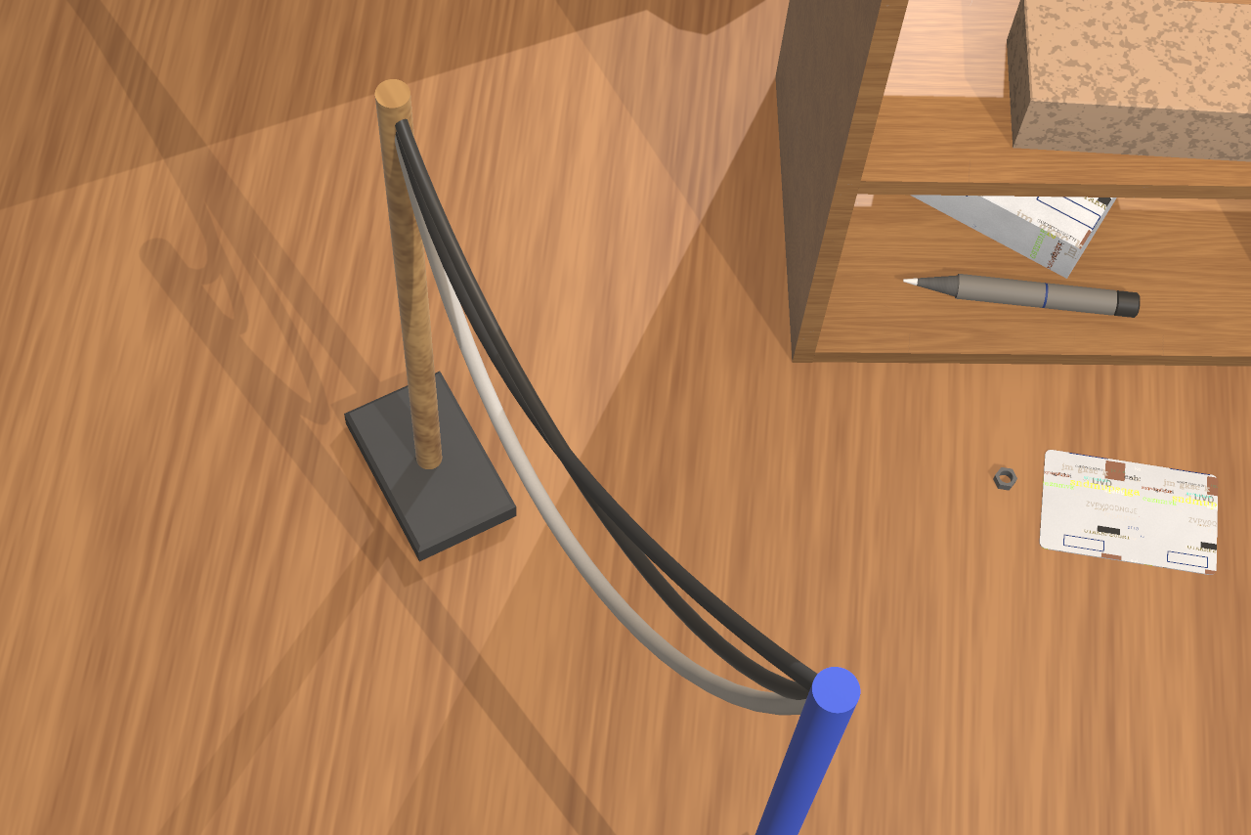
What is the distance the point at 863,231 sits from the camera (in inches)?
40.67

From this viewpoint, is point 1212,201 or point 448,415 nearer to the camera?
point 448,415

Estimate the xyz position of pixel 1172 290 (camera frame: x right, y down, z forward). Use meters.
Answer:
(0.281, -0.065, 1.025)

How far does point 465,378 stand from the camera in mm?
995

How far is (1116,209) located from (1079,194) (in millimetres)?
182

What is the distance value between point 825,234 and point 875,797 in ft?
0.841

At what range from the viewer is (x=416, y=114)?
106.6 cm

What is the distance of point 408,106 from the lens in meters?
0.699

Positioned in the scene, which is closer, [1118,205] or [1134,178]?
[1134,178]

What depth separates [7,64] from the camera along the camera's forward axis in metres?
1.070

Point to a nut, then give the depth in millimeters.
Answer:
(1009, 474), 982 millimeters

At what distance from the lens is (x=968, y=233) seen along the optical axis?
3.397 feet

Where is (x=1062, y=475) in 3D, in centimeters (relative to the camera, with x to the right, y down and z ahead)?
(21.6, 2.9, 98.4)

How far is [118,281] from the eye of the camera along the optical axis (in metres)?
1.012

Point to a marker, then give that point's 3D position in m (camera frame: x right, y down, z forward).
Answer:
[1034,294], at (0.206, -0.062, 1.006)

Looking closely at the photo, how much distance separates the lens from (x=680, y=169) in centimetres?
105.8

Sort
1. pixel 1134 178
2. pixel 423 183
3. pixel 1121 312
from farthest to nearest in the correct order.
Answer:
pixel 1121 312, pixel 1134 178, pixel 423 183

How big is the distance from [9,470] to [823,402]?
0.399 metres

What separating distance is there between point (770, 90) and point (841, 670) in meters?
0.613
